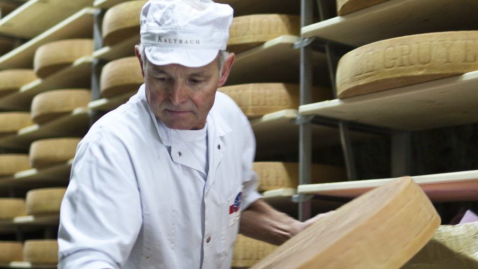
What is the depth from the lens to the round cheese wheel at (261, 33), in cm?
227.0
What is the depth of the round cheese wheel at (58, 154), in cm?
334.2
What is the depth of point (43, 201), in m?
3.355
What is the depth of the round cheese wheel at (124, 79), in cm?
274.6
